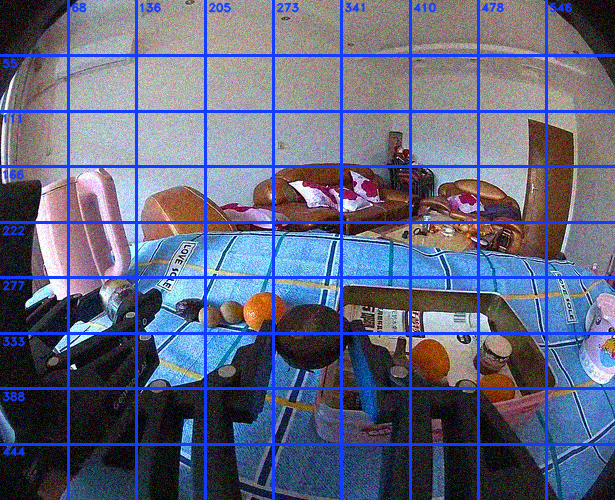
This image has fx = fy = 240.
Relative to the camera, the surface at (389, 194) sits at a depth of 3.18 metres.
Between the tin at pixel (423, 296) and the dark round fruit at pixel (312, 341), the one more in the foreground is the dark round fruit.
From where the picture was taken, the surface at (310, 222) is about 1.91 metres away.
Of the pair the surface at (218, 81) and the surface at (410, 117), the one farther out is the surface at (410, 117).
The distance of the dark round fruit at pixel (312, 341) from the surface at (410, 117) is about 4.74 metres.
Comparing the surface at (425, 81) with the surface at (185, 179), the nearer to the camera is the surface at (185, 179).
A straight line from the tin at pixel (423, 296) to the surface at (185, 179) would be 2.30 metres long.
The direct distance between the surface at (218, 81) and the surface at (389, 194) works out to 2.68 metres.
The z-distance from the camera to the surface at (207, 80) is 1.66 metres.
